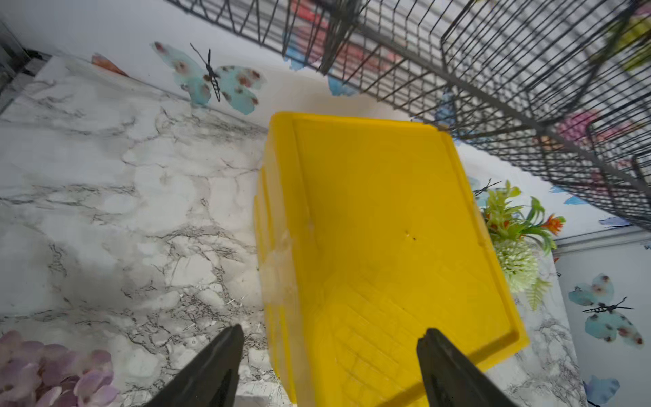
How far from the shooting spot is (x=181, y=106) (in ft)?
1.226

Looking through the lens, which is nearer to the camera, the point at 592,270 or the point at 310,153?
the point at 310,153

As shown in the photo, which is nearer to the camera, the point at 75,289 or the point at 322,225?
the point at 322,225

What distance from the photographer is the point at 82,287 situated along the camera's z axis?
26.4cm

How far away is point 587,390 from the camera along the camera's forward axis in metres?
0.531

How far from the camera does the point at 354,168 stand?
0.178m

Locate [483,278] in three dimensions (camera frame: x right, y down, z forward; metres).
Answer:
(0.130, 0.056, 0.192)

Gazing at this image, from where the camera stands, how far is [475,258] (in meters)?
0.196

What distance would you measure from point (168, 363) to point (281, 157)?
0.931ft

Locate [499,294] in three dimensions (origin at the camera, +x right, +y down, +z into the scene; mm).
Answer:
(144, 69, 192)

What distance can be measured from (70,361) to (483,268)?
35.2 centimetres

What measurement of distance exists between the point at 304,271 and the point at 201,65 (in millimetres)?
338

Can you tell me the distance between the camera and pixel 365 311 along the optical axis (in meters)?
0.145

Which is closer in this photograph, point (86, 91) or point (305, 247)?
point (305, 247)

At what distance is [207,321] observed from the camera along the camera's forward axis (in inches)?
11.73

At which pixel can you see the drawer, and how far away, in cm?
(380, 229), 17.0 cm

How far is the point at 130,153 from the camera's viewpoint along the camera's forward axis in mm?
325

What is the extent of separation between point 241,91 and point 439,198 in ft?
1.060
